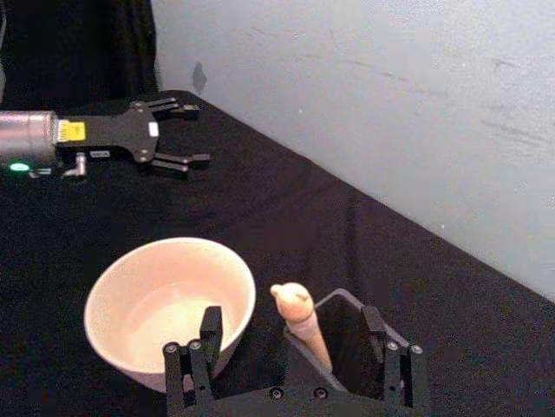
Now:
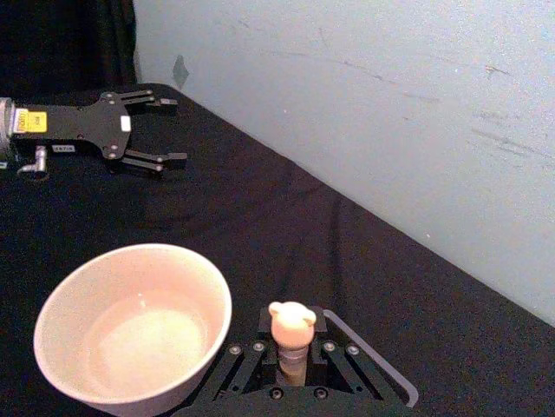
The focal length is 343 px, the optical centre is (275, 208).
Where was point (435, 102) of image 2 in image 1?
[444, 96]
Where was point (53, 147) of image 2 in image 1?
[91, 153]
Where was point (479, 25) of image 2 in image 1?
[483, 21]
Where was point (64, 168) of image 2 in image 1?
[101, 172]
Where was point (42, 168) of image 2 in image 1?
[82, 173]
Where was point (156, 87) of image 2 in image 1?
[179, 94]
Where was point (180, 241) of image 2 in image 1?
[207, 235]
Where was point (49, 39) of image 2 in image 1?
[77, 53]
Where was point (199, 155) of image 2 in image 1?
[219, 156]
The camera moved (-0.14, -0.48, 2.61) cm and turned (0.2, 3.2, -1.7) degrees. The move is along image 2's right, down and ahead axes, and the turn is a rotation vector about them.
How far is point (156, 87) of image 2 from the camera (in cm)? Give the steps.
In image 1: (179, 94)
Lens distortion: small
Without the rotation = (179, 94) rotated by (-0.2, -3.2, 1.7) degrees = (162, 90)
Parallax in x = 162 - 156 = 6 px, too small to triangulate
Estimated depth ≈ 80.1 cm
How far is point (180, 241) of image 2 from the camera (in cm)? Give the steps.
In image 1: (207, 235)
Lens distortion: small
Without the rotation = (207, 235) rotated by (-0.2, -3.2, 1.7) degrees = (186, 234)
Parallax in y = 234 - 241 = -7 px, too small to triangulate
Estimated depth ≈ 40.4 cm
